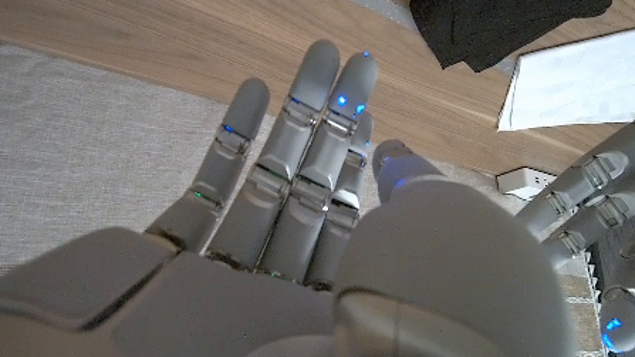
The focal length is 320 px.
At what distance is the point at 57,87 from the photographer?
16.99 inches

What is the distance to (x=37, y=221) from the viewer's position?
1.255 feet

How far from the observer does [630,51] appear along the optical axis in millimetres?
391

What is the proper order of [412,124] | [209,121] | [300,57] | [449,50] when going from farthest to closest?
[412,124], [209,121], [300,57], [449,50]

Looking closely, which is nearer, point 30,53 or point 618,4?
point 618,4

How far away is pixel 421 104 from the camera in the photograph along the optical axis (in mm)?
518

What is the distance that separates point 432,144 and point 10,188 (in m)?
0.658

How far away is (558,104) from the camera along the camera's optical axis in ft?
1.610

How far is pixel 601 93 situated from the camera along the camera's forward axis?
1.511 ft

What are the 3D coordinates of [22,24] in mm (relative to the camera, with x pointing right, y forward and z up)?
(-352, 391, 168)

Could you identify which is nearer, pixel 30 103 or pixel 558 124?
pixel 30 103

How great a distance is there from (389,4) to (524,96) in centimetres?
27.1

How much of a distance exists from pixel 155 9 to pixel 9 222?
0.936 ft

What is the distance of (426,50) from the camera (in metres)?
0.409

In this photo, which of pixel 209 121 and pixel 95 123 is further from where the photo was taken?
pixel 209 121

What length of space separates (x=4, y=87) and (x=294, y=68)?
0.362 m

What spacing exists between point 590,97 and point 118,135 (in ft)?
2.249

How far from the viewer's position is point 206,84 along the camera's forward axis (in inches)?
19.08

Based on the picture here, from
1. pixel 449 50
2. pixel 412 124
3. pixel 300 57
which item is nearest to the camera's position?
pixel 449 50

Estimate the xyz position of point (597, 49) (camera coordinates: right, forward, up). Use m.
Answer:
(0.341, 0.389, 0.144)

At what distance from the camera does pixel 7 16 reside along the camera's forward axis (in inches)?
14.96

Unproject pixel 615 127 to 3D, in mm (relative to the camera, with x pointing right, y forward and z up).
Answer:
(537, 567, 84)
